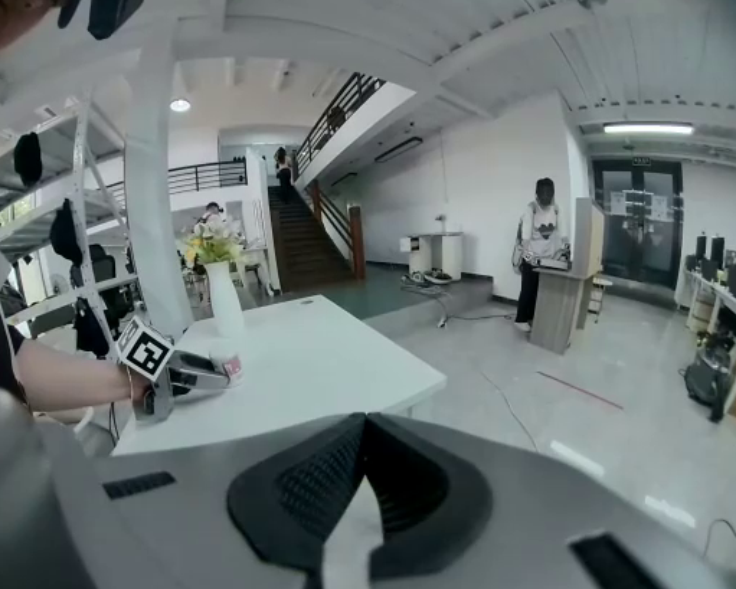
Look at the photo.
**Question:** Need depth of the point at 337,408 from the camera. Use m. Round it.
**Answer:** 0.3 m.

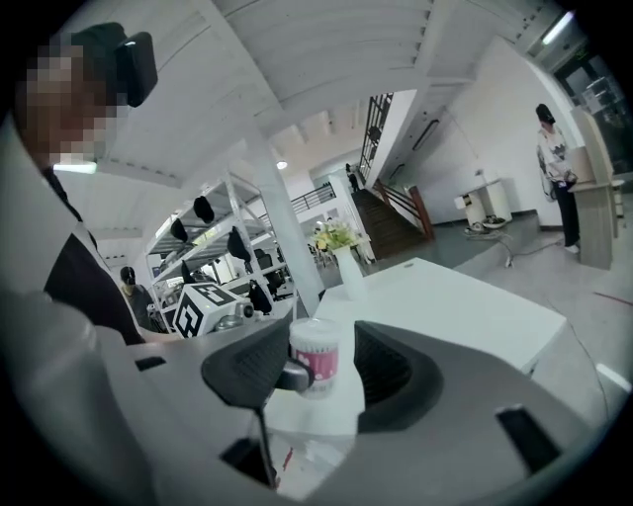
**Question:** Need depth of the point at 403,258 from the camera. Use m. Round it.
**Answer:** 2.6 m.

